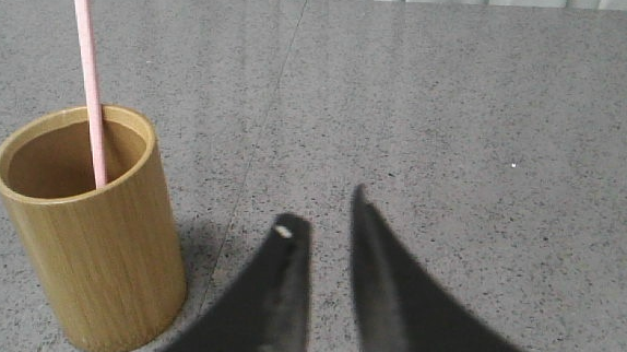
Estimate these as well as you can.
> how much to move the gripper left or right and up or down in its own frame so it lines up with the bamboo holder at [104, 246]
11.4 cm left / 9.6 cm down
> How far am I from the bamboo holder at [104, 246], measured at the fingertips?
Roughly 20.3 cm
